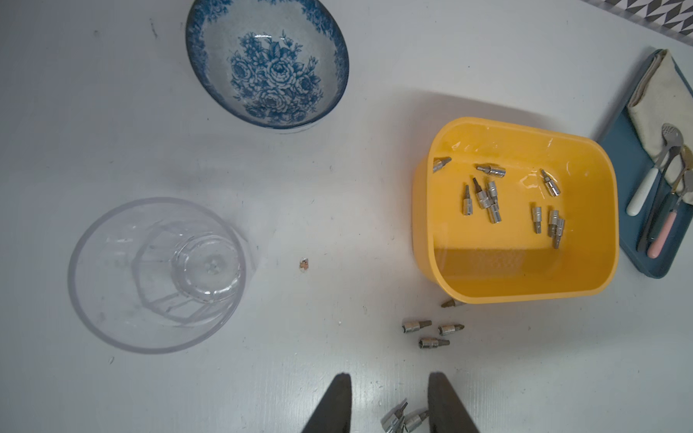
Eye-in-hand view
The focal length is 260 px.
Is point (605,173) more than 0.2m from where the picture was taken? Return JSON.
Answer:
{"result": true}
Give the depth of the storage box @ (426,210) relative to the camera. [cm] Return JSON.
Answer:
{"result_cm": 23}
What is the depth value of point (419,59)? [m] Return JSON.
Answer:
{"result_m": 0.31}
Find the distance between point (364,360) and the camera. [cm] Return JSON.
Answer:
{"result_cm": 27}
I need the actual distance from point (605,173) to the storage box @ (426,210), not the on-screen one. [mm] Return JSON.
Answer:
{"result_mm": 240}
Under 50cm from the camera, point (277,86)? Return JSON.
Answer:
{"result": true}
